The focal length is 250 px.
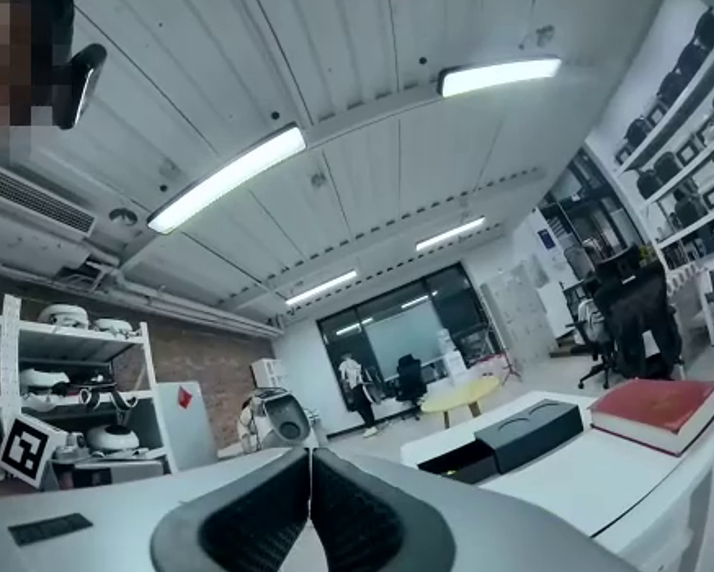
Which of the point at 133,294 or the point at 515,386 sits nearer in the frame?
the point at 133,294

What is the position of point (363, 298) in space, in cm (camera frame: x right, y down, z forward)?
(13.8, 24.7, 509.1)

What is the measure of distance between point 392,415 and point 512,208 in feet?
15.408

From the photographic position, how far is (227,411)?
285.3 centimetres

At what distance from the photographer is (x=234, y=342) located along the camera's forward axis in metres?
3.887

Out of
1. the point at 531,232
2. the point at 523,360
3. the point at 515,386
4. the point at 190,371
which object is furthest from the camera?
the point at 531,232

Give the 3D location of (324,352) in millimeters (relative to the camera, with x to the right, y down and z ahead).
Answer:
(-636, 1318, 4752)

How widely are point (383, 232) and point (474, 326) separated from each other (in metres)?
2.724

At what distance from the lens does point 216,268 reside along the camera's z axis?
2.900m

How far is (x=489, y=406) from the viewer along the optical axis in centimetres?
313.3

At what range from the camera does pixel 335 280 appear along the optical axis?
12.797 ft

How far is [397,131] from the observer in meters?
2.224

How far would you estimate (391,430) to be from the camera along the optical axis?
375.3 cm

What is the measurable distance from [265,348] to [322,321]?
1.389 m

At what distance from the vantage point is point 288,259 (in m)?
3.502

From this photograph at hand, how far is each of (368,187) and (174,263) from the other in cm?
242.1

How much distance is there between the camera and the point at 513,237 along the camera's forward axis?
5174 mm

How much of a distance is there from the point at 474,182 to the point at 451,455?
3839mm

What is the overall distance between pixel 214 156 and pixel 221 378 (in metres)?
2.937

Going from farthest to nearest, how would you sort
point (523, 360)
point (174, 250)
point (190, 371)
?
point (523, 360) → point (190, 371) → point (174, 250)

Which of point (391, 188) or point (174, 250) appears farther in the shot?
point (391, 188)

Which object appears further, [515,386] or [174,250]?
[515,386]

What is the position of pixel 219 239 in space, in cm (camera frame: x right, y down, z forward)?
(-150.6, -56.7, 249.5)
